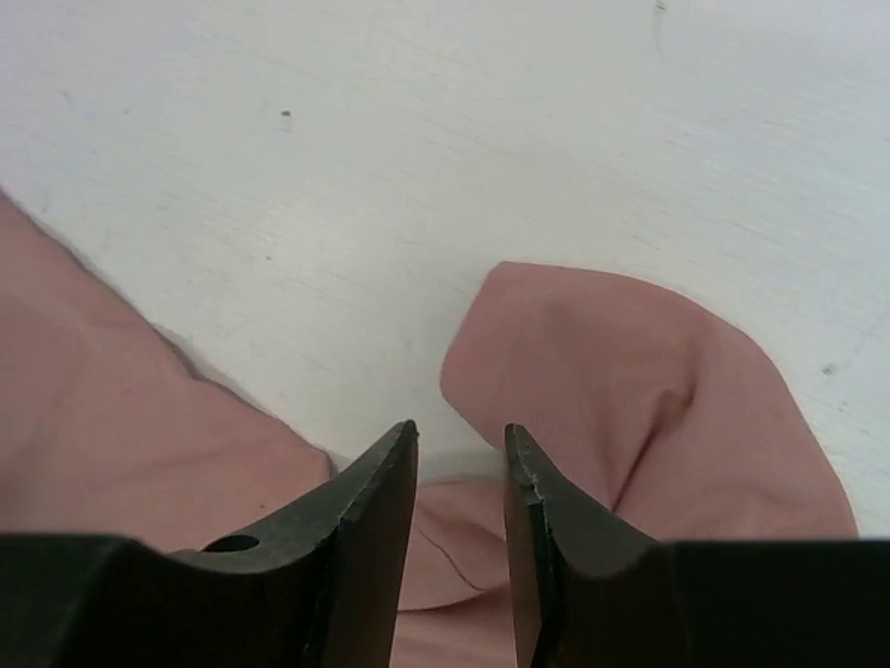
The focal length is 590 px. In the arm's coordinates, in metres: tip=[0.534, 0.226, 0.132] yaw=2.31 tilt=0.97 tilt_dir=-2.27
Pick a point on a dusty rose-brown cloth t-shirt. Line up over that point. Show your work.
Dusty rose-brown cloth t-shirt: at (650, 399)
Spot straight below the gripper: (515, 426)
Error right in the picture ≈ 0.056 m
Error up in the picture ≈ 0.013 m
Picture right, in the arm's axes = (cos(yaw), sin(yaw)) = (cos(2.31), sin(2.31)) = (-0.674, 0.739)
Picture up, in the arm's axes = (-sin(yaw), cos(yaw)) = (-0.739, -0.674)
Move = error right * picture right + error up * picture up = 0.056 * (-0.674, 0.739) + 0.013 * (-0.739, -0.674) = (-0.047, 0.033) m
New position = tip + move = (0.534, 0.226) + (-0.047, 0.033) = (0.487, 0.259) m
Length of the move = sqrt((-0.047)^2 + 0.033^2) = 0.057 m
Lined up before the move (within 0.02 m)? 0.057 >= 0.02, so no
